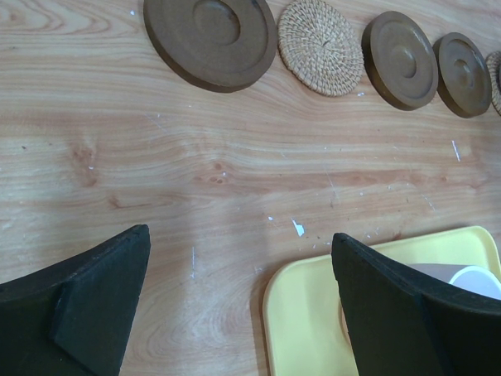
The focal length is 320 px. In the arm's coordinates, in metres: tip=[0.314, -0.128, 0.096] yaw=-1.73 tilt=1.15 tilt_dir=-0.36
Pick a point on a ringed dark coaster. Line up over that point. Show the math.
Ringed dark coaster: pixel (464, 85)
Going straight down, the gripper lands at: (188, 248)
Gap right in the picture ≈ 0.337 m
Gap up in the picture ≈ 0.219 m
Picture right, in the arm's axes = (cos(yaw), sin(yaw)) = (cos(-1.73), sin(-1.73)) = (-0.159, -0.987)
Picture up, in the arm's axes = (-sin(yaw), cos(yaw)) = (0.987, -0.159)
Move = gap right * picture right + gap up * picture up = 0.337 * (-0.159, -0.987) + 0.219 * (0.987, -0.159) = (0.163, -0.367) m
New position = tip + move = (0.314, -0.128) + (0.163, -0.367) = (0.477, -0.495) m
Distance to move = sqrt(0.163^2 + (-0.367)^2) = 0.402 m
Lined up before the move (within 0.02 m)? 0.402 >= 0.02, so no
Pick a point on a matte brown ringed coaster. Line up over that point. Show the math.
Matte brown ringed coaster: pixel (218, 40)
Going straight down, the gripper lands at: (188, 248)
Gap right in the picture ≈ 0.008 m
Gap up in the picture ≈ 0.162 m
Picture right, in the arm's axes = (cos(yaw), sin(yaw)) = (cos(-1.73), sin(-1.73)) = (-0.159, -0.987)
Picture up, in the arm's axes = (-sin(yaw), cos(yaw)) = (0.987, -0.159)
Move = gap right * picture right + gap up * picture up = 0.008 * (-0.159, -0.987) + 0.162 * (0.987, -0.159) = (0.159, -0.034) m
New position = tip + move = (0.314, -0.128) + (0.159, -0.034) = (0.473, -0.162) m
Distance to move = sqrt(0.159^2 + (-0.034)^2) = 0.163 m
Lined up before the move (within 0.02 m)? 0.163 >= 0.02, so no
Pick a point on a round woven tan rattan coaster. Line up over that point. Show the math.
Round woven tan rattan coaster: pixel (320, 45)
Going straight down, the gripper lands at: (188, 248)
Gap right in the picture ≈ 0.109 m
Gap up in the picture ≈ 0.195 m
Picture right, in the arm's axes = (cos(yaw), sin(yaw)) = (cos(-1.73), sin(-1.73)) = (-0.159, -0.987)
Picture up, in the arm's axes = (-sin(yaw), cos(yaw)) = (0.987, -0.159)
Move = gap right * picture right + gap up * picture up = 0.109 * (-0.159, -0.987) + 0.195 * (0.987, -0.159) = (0.175, -0.139) m
New position = tip + move = (0.314, -0.128) + (0.175, -0.139) = (0.489, -0.267) m
Distance to move = sqrt(0.175^2 + (-0.139)^2) = 0.223 m
Lined up before the move (within 0.02 m)? 0.223 >= 0.02, so no
